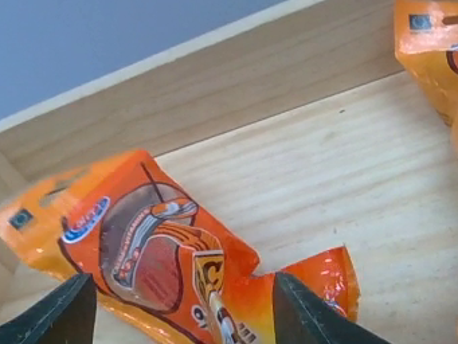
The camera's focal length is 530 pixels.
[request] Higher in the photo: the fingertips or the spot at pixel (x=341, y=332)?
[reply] the fingertips
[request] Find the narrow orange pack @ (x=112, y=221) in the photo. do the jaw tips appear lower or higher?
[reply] lower
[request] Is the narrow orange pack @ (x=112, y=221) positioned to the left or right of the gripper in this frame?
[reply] left
